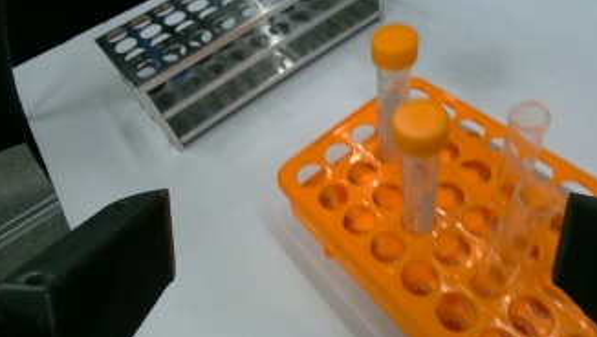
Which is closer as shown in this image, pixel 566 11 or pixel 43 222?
pixel 566 11

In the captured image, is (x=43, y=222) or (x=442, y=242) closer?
(x=442, y=242)

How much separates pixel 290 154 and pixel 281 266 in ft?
0.31

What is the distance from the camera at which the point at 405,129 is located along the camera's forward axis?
5.54 inches

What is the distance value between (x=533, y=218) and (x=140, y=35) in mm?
327

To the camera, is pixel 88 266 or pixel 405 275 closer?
pixel 88 266

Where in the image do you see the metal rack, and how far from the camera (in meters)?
[237,35], 0.320 meters

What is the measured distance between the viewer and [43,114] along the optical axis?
431 mm

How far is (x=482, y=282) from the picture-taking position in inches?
7.16

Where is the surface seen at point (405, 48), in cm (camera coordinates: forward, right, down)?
(16.9, 4.6, -5.2)

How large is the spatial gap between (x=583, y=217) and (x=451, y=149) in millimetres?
161

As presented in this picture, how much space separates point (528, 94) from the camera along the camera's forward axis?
0.30 m

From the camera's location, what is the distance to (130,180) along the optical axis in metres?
0.34

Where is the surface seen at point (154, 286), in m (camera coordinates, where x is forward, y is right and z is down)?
(0.085, -0.030, 0.025)

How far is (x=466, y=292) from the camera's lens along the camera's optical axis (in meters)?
0.18

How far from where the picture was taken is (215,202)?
1.020 ft

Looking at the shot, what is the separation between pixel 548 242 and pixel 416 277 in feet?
0.21

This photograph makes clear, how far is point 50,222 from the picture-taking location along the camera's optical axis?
125.9 cm
